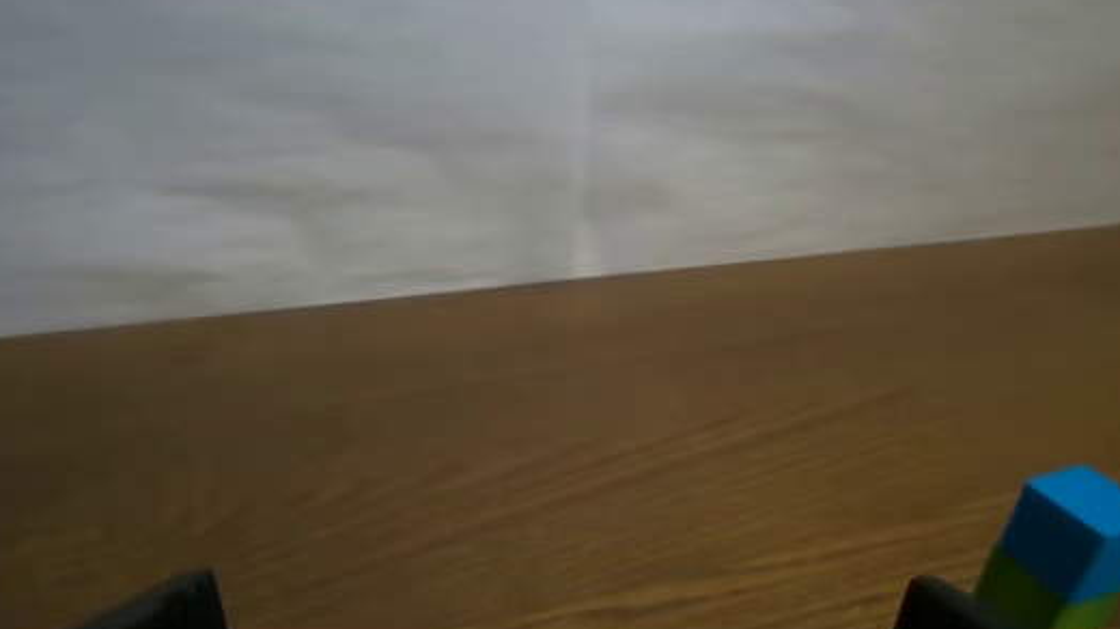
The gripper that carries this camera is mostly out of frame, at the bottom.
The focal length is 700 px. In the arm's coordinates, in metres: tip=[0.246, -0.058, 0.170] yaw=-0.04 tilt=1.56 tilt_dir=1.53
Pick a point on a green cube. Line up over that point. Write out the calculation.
Green cube: at (1037, 597)
Spot straight below the gripper: below the picture
Error right in the picture ~ 0.150 m
Error up in the picture ~ 0.102 m
Picture right, in the arm's axes = (cos(yaw), sin(yaw)) = (cos(-0.04), sin(-0.04)) = (0.999, -0.040)
Picture up, in the arm's axes = (-sin(yaw), cos(yaw)) = (0.040, 0.999)
Move = error right * picture right + error up * picture up = 0.150 * (0.999, -0.040) + 0.102 * (0.040, 0.999) = (0.154, 0.096) m
New position = tip + move = (0.246, -0.058) + (0.154, 0.096) = (0.400, 0.038) m
Distance to move = sqrt(0.154**2 + 0.096**2) = 0.181 m
Lined up already (within 0.02 m)? 0.181 >= 0.02, so no
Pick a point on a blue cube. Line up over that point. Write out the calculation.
Blue cube: at (1084, 528)
Spot straight below the gripper: below the picture
Error right in the picture ~ 0.150 m
Error up in the picture ~ 0.097 m
Picture right, in the arm's axes = (cos(yaw), sin(yaw)) = (cos(-0.04), sin(-0.04)) = (0.999, -0.040)
Picture up, in the arm's axes = (-sin(yaw), cos(yaw)) = (0.040, 0.999)
Move = error right * picture right + error up * picture up = 0.150 * (0.999, -0.040) + 0.097 * (0.040, 0.999) = (0.154, 0.091) m
New position = tip + move = (0.246, -0.058) + (0.154, 0.091) = (0.400, 0.033) m
Distance to move = sqrt(0.154**2 + 0.091**2) = 0.179 m
Lined up already (within 0.02 m)? 0.179 >= 0.02, so no
